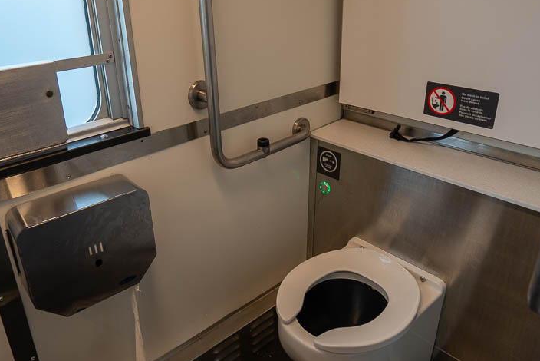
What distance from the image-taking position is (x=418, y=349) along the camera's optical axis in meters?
1.52

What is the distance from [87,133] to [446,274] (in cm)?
124

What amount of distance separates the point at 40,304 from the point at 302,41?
1.19 meters

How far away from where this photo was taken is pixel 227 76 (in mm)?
1359

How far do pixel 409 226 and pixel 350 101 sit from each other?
0.52 metres

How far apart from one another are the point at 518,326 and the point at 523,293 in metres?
0.11

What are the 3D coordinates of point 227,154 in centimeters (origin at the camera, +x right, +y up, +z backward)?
(-15, 10, -147)

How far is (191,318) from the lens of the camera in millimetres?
1610

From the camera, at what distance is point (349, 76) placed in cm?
164

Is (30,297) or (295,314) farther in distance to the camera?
(295,314)

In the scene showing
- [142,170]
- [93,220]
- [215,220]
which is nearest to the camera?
[93,220]

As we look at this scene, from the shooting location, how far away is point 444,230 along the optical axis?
146cm

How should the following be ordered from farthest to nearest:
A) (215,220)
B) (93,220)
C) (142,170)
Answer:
(215,220)
(142,170)
(93,220)

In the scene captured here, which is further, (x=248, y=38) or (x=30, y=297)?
(x=248, y=38)

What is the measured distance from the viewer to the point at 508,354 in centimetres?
141

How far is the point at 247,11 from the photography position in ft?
4.36

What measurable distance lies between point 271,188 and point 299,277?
370 mm

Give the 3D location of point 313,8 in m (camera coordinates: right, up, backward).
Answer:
(0.16, 0.64, -1.55)

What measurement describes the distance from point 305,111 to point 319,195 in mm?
378

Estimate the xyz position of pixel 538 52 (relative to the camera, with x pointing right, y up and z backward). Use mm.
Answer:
(735, 355, -1189)

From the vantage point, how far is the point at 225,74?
1.35m

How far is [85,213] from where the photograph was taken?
1027mm

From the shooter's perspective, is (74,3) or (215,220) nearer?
(74,3)
